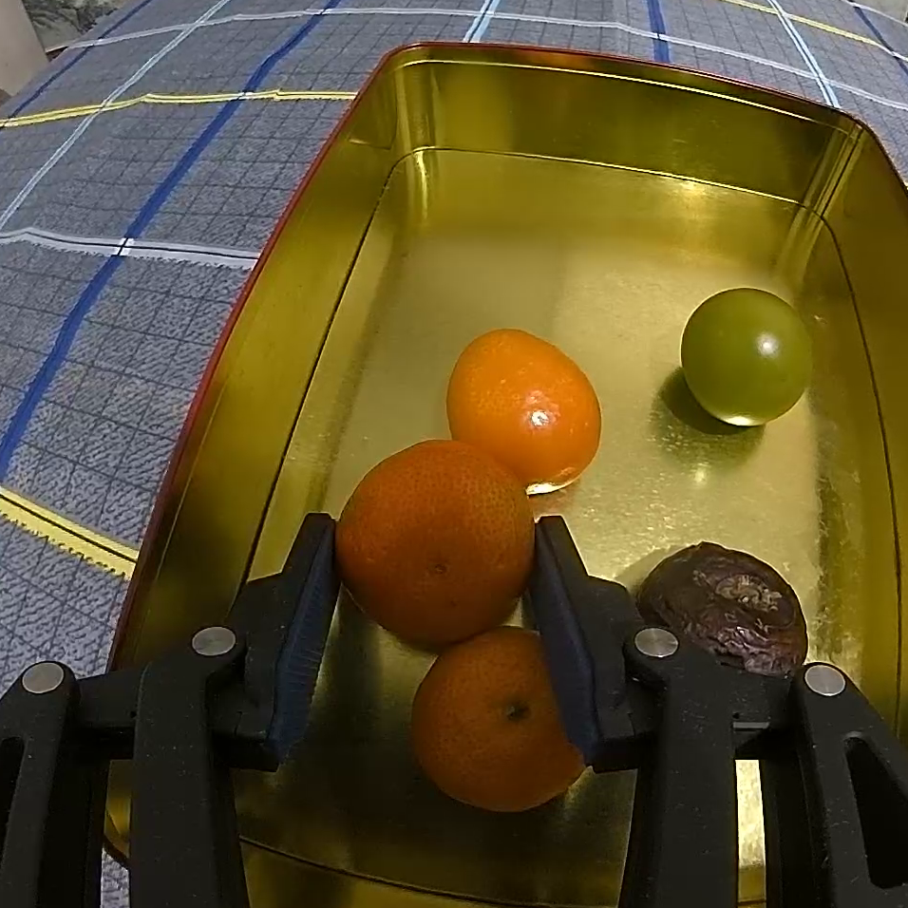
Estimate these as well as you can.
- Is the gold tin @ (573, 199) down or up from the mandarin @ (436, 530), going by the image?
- Up.
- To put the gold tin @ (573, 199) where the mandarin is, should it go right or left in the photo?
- Left.
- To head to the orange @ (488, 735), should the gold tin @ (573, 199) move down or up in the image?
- Down.
